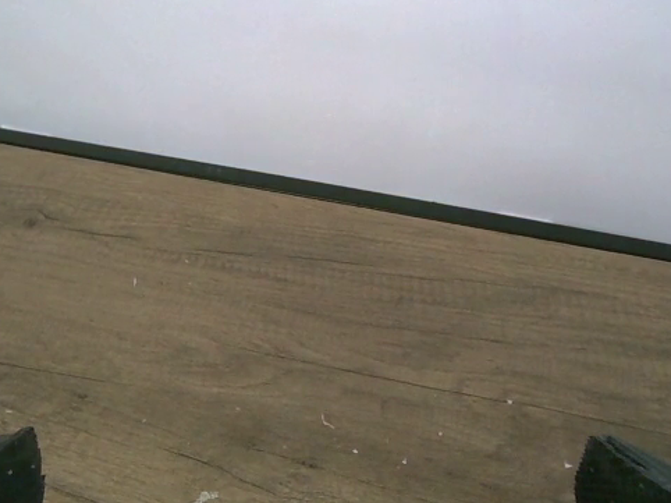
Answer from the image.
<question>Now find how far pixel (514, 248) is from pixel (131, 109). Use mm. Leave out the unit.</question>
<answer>385</answer>
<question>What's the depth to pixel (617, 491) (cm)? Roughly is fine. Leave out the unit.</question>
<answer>8</answer>
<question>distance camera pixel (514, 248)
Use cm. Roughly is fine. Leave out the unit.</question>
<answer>49</answer>
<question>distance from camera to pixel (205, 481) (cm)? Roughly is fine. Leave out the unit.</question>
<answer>34</answer>
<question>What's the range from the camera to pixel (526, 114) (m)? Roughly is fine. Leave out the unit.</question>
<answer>0.45</answer>
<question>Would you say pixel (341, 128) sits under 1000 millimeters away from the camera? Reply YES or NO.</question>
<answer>YES</answer>
